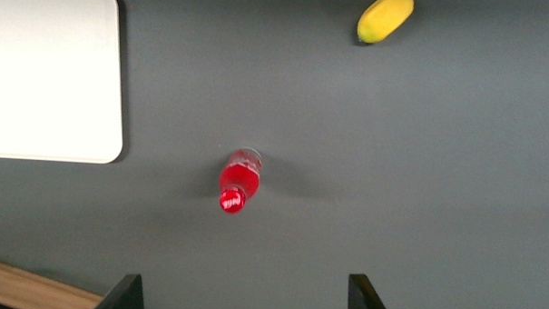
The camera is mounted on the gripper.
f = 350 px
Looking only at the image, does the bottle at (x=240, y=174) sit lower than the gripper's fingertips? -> no
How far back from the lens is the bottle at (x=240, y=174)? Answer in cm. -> 42.9
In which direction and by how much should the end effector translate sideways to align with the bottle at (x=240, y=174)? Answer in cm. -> left by 2.1
